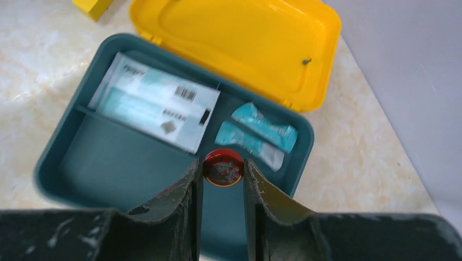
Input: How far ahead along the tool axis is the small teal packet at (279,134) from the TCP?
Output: About 7.6 cm.
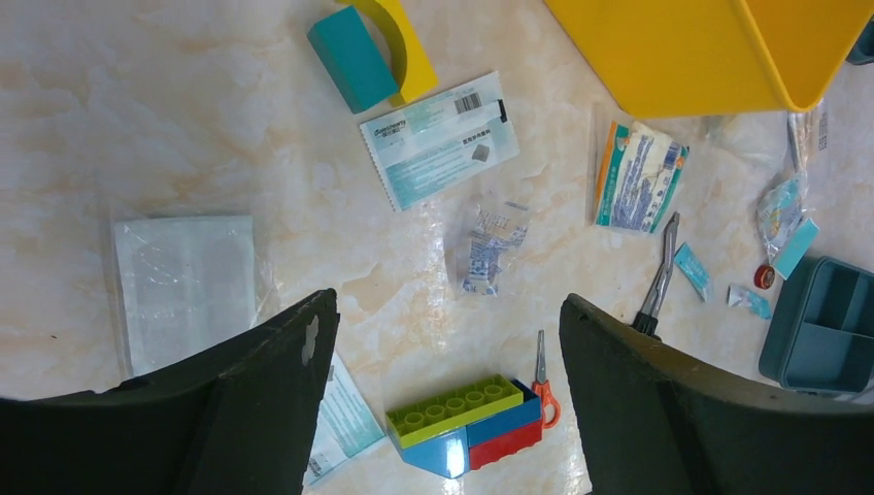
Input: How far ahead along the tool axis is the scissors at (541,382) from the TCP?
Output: About 7.3 cm.
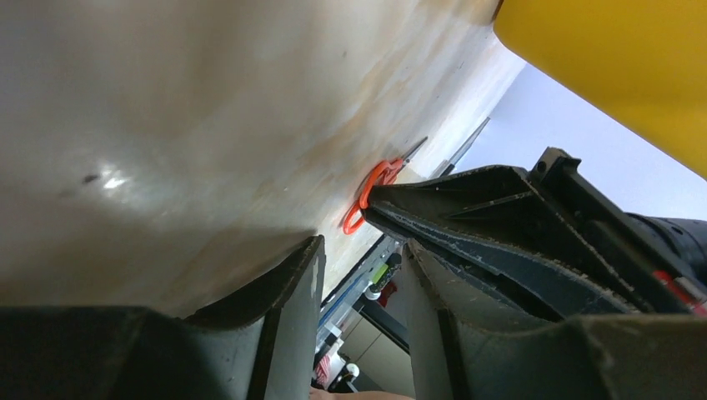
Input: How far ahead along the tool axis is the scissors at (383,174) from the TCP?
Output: About 4.2 cm.
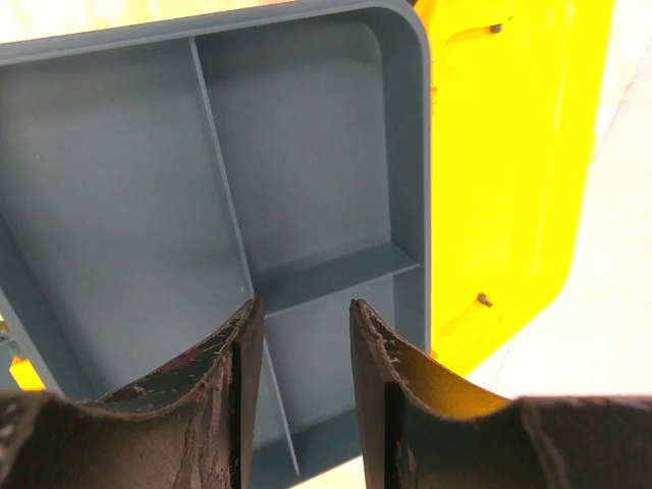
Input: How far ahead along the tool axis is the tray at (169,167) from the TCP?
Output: About 4.5 cm.
